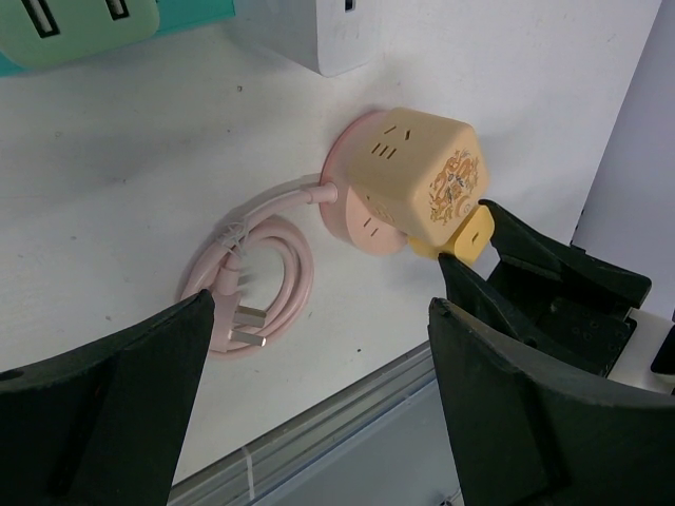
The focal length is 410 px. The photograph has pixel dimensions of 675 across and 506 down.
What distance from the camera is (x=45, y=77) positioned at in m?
0.16

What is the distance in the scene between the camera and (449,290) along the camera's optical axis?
28.9 centimetres

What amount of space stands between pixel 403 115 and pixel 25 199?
0.641ft

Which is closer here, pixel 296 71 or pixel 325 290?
pixel 296 71

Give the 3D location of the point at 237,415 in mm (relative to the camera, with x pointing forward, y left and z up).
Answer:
(326, 78, -127)

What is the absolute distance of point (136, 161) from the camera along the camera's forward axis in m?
0.20

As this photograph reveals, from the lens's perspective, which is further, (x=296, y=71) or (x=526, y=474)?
(x=296, y=71)

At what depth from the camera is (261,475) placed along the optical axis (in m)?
0.38

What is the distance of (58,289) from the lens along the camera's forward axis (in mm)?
201

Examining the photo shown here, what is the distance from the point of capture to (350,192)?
10.31 inches

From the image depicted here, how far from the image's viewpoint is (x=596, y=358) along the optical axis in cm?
26.3

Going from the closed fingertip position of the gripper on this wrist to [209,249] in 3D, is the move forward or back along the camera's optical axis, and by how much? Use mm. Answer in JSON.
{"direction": "forward", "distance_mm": 89}

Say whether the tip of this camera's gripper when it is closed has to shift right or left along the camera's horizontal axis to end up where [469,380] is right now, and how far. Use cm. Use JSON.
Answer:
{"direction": "right", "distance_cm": 4.0}

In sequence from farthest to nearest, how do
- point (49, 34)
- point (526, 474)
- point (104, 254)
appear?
1. point (104, 254)
2. point (49, 34)
3. point (526, 474)

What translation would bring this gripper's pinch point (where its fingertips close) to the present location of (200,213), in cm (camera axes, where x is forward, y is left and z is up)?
(8.4, 7.1, 4.2)

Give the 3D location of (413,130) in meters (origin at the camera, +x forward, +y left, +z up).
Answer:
(0.231, -0.044, 0.070)

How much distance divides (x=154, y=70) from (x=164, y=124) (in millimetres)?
25

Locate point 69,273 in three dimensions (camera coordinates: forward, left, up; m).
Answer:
(0.201, 0.131, -0.009)

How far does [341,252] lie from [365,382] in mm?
176

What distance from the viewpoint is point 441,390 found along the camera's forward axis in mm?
133

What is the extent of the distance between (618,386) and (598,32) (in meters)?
0.52

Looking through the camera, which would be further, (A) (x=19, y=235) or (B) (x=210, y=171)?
(B) (x=210, y=171)

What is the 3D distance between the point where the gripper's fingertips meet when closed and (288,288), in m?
0.15

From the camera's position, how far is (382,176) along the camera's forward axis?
0.23 m

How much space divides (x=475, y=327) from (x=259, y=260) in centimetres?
18.6

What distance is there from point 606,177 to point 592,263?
0.53 metres

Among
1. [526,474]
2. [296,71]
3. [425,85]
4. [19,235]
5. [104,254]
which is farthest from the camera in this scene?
[425,85]
